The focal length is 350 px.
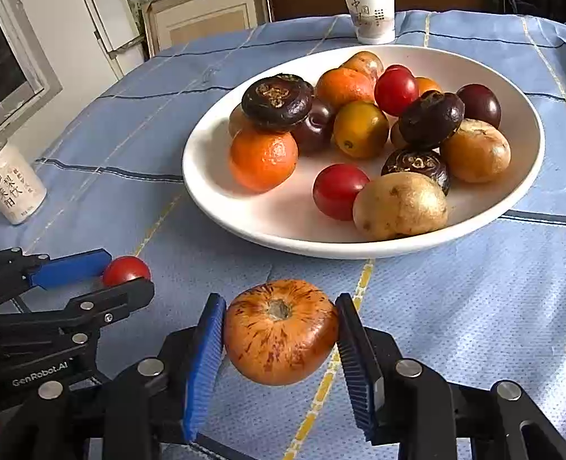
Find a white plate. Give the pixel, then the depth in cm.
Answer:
[520, 182], 14.8 cm

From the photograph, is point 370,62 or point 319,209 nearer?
point 319,209

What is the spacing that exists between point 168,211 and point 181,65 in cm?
39.6

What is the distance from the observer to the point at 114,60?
1.310m

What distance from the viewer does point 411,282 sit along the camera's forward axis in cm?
16.8

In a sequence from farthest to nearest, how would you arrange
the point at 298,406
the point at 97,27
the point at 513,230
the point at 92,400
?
the point at 97,27 → the point at 513,230 → the point at 298,406 → the point at 92,400

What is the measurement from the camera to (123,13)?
125.6cm

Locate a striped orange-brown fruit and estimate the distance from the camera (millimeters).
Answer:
(281, 331), 111 millimeters

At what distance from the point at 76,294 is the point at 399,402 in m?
0.235

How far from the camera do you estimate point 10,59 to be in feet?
3.067

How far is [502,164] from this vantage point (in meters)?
0.162

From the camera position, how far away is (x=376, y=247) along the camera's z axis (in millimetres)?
142

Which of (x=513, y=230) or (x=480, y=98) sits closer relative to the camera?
(x=513, y=230)

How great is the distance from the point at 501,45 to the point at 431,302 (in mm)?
386

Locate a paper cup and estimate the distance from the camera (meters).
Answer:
[369, 11], 0.362 meters

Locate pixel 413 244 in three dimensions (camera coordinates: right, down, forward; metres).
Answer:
(0.055, 0.006, 0.138)

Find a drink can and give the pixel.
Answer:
(11, 184)

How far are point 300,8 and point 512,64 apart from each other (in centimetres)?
107.8

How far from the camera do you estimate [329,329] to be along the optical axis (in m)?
0.114

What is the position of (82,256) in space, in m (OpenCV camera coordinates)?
(-0.132, 0.018, 0.200)

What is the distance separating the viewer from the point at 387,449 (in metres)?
0.117
